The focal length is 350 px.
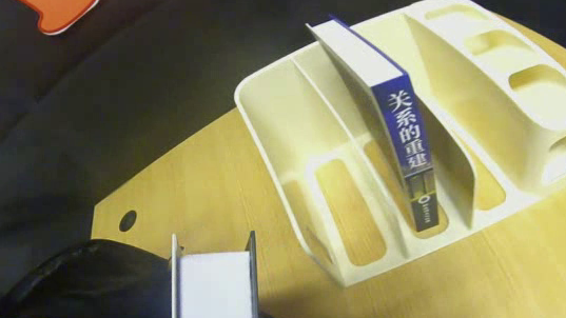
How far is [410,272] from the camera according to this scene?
353 millimetres

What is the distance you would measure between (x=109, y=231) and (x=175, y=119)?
1.133 feet

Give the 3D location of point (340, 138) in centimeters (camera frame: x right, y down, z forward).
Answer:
(8.8, -3.8, 51.1)

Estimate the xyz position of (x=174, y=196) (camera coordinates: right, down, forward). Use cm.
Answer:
(-22.1, 8.3, 66.2)

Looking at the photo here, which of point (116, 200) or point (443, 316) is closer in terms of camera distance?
point (443, 316)

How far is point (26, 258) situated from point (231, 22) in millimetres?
974

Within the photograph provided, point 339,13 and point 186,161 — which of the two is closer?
point 339,13

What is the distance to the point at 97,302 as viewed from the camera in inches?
8.89

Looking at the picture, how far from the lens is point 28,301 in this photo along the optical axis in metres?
0.19

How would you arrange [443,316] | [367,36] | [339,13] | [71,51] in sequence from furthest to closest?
[339,13]
[71,51]
[367,36]
[443,316]

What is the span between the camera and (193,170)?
683 mm

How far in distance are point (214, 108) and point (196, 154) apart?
0.12m

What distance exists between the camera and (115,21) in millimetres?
478

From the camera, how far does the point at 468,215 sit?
1.102 feet

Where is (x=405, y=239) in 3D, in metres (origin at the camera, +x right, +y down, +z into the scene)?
(0.151, 0.099, 0.381)

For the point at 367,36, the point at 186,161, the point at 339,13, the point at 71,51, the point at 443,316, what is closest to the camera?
the point at 443,316

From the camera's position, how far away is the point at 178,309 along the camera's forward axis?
0.11m

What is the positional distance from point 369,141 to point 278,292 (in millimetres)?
284

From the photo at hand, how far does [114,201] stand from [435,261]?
74.9 centimetres

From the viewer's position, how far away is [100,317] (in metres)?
0.22

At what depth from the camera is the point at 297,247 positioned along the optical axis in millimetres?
448

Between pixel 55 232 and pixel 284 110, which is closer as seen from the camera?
pixel 284 110

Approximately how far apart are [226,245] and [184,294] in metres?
0.41
